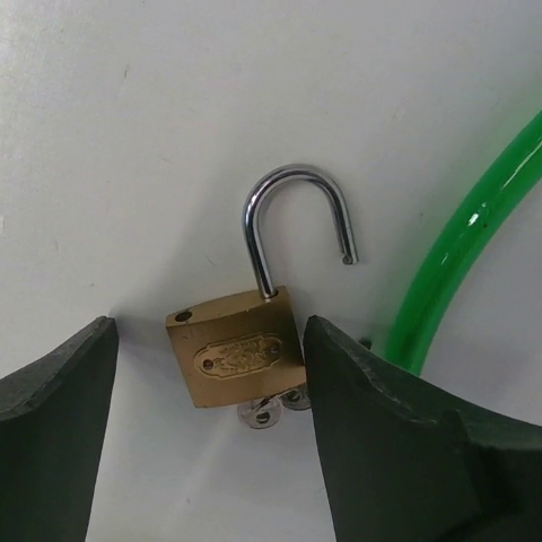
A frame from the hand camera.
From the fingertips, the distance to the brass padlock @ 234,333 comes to 10 mm.
